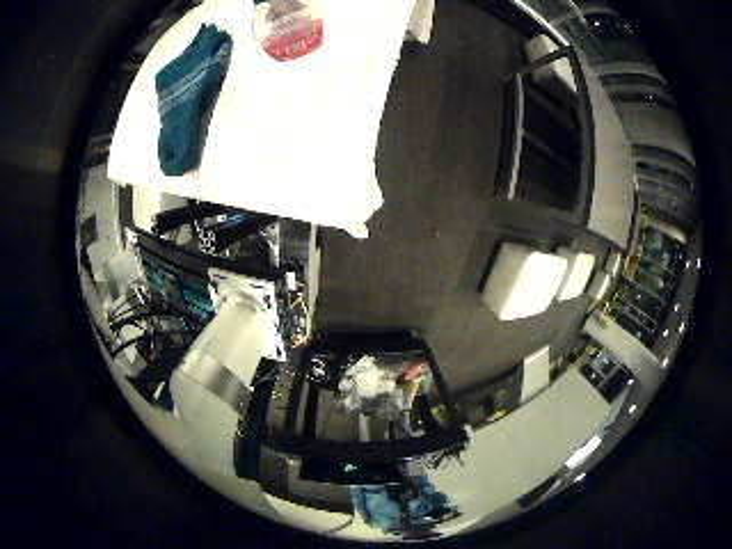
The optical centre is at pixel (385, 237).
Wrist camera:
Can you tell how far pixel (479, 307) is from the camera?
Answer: 1.263 metres.
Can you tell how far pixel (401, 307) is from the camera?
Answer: 1.083 metres.
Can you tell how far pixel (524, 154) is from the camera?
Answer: 1.001 metres.
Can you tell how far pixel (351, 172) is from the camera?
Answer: 0.263 metres.
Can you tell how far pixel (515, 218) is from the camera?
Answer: 1.142 metres.
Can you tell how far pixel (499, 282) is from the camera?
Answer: 1.043 metres.
